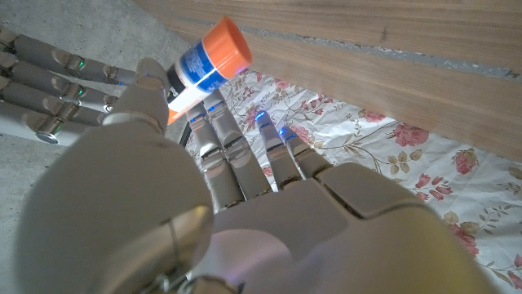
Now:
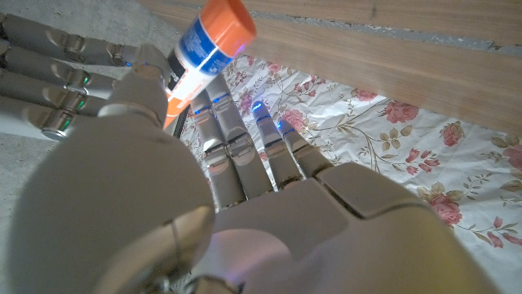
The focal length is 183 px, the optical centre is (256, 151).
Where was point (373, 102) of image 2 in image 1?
[381, 123]
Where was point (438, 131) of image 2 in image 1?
[450, 158]
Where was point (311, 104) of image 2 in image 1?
[318, 122]
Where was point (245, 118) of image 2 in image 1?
[251, 133]
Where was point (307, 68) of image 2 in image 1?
[315, 86]
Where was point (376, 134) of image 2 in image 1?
[384, 156]
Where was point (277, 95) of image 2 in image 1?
[284, 112]
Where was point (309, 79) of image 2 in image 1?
[316, 97]
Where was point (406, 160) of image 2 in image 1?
[416, 185]
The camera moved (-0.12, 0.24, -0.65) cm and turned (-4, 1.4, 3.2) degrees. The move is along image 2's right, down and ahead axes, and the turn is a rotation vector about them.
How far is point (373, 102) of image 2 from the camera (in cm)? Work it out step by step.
Match in image 1: (381, 123)
Lens distortion: small
Without the rotation = (381, 123) rotated by (4, -1.4, -3.2) degrees = (374, 103)
Parallax in x = 374 - 373 = 1 px, too small to triangulate
Depth: about 45.3 cm
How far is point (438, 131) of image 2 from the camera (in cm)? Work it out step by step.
Match in image 1: (450, 158)
Lens distortion: small
Without the rotation = (450, 158) rotated by (4, -1.4, -3.2) degrees = (441, 135)
Parallax in y = 135 - 131 = 4 px, too small to triangulate
Depth: about 38.2 cm
